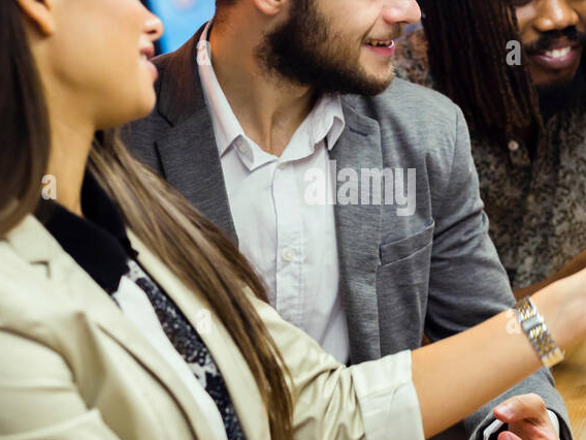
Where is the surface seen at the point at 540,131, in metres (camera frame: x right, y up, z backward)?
(0.32, 0.12, -1.55)

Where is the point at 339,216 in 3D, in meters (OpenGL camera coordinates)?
(0.05, 0.00, -1.31)

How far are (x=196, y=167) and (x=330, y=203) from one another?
15 centimetres

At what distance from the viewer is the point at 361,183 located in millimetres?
1307

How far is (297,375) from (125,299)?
22cm

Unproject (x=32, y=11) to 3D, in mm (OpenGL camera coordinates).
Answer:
(-168, 134, -786)

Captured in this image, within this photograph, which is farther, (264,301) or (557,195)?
(557,195)

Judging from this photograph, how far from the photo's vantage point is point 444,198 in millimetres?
1348

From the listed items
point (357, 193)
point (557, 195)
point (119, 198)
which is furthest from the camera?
point (557, 195)

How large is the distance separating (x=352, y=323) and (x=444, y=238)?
150mm

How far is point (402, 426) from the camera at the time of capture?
1061mm

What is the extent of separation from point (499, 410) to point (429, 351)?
98 mm

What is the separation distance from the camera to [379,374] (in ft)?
3.56

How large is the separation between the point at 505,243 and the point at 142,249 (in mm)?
796

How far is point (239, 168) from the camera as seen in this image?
1341mm

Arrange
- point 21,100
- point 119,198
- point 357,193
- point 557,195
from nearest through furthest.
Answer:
point 21,100 < point 119,198 < point 357,193 < point 557,195

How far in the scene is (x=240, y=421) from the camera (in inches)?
36.9

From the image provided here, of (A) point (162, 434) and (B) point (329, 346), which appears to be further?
(B) point (329, 346)

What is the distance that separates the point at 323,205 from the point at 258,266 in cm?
10

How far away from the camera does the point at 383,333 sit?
4.31 ft

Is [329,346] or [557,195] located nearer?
[329,346]

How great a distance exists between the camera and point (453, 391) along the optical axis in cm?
106

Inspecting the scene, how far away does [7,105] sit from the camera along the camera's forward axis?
77 centimetres
